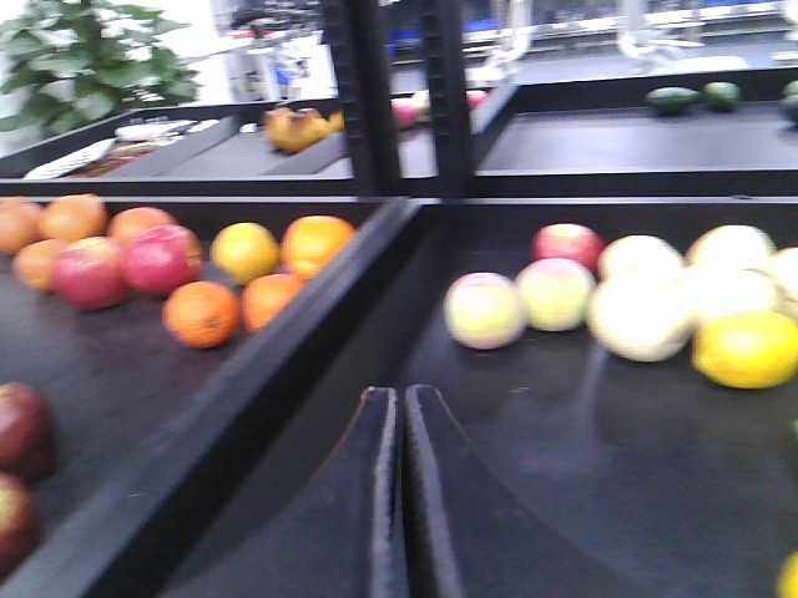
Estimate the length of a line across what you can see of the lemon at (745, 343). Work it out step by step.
True size ≈ 6.5 cm
Edges: (745, 312), (745, 388)
Size in pixels = 388 - 312 = 76 px
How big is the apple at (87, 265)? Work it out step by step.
True size ≈ 9.3 cm
Edges: (82, 239), (96, 309)
Size in pixels = sqrt((96 - 82)^2 + (309 - 239)^2) = 71 px
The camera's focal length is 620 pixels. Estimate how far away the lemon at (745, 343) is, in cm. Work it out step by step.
Depth = focal length * true size / size in pixels = 620 * 6.5 / 76 = 53.0 cm
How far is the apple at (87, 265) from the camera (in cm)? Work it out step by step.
Depth = focal length * true size / size in pixels = 620 * 9.3 / 71 = 81.2 cm
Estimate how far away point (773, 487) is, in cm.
43.8
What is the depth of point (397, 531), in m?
0.112
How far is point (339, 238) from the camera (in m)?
0.784
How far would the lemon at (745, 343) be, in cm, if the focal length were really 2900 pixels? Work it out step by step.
Depth = focal length * true size / size in pixels = 2900 * 6.5 / 76 = 248.0 cm
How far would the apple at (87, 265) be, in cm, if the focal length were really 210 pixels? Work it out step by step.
Depth = focal length * true size / size in pixels = 210 * 9.3 / 71 = 27.5 cm
